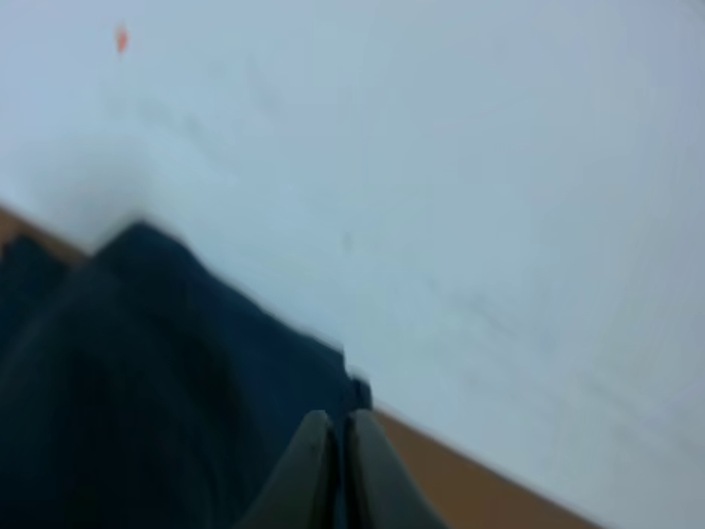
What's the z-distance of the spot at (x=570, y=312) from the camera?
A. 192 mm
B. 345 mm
B
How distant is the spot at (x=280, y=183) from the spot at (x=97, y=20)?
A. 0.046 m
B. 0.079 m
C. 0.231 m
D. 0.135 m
D
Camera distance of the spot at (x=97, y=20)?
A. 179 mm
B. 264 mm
B
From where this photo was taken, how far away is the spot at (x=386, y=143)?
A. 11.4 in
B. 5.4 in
A
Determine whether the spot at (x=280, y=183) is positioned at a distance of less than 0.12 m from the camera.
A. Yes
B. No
B
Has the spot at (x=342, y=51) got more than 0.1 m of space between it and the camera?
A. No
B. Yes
B
